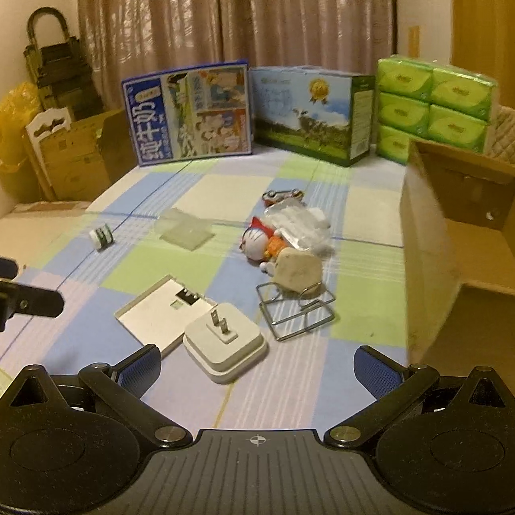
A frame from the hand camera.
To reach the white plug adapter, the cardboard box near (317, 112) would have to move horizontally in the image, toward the left.
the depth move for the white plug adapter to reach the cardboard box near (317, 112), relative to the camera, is farther
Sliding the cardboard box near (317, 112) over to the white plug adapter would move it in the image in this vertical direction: down.
